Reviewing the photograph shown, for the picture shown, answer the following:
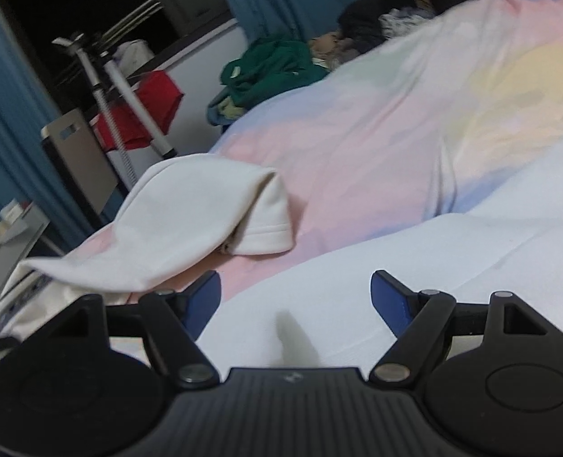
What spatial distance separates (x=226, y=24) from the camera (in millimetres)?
1421

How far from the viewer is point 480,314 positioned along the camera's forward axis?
0.08 m

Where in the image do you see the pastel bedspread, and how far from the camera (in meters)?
(379, 134), 0.359 meters

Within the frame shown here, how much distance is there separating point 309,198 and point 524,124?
0.24 m

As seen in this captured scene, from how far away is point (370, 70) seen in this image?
477mm

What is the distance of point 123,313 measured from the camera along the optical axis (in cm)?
8.1

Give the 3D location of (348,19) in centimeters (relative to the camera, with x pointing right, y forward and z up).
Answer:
(26.3, 112.1, 82.7)

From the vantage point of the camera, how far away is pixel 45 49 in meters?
1.42

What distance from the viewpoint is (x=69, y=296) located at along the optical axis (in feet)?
1.19

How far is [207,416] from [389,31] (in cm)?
133.3

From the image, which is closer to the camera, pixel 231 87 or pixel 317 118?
pixel 317 118

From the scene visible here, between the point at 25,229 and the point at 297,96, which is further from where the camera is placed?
the point at 25,229

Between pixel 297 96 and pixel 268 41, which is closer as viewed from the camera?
pixel 297 96

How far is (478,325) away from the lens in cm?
7.9

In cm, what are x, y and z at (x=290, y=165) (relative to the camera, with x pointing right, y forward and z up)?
(1.0, 39.1, 7.5)

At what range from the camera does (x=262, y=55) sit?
1225mm

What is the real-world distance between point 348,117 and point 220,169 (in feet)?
0.63

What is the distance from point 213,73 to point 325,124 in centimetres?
135.4
